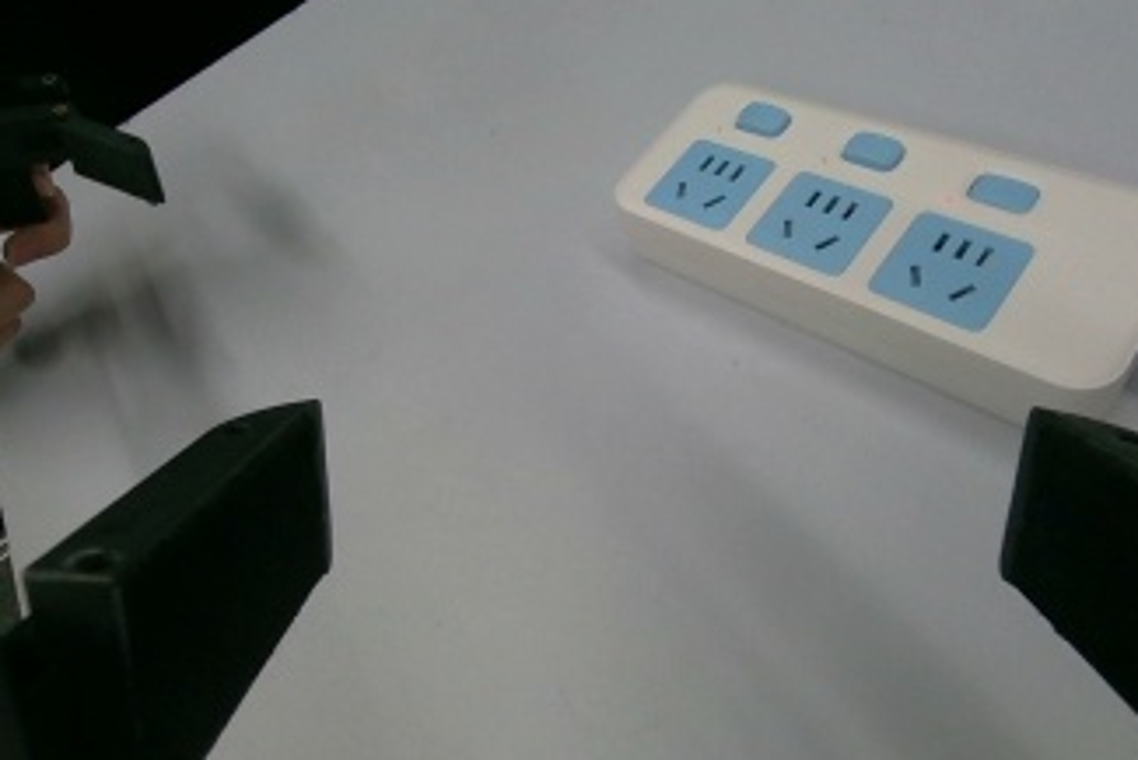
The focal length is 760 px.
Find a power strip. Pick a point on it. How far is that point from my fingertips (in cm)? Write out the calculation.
Where the fingertips would meet: pixel (647, 418), depth ≈ 11.2 cm
Power strip: pixel (982, 264), depth ≈ 21.6 cm
Ahead = object depth - fingertip depth = 21.6 - 11.2 = 10.4 cm
Right of the fingertips ≈ 10.4 cm
Down from the fingertips ≈ -3.8 cm
Straight-line distance = √(ahead² + right² + down²) = √(10.4² + 10.4² + (-3.8)²) = 15.2 cm
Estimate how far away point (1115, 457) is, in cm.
7.8
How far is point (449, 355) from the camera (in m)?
0.29
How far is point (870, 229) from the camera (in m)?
0.23
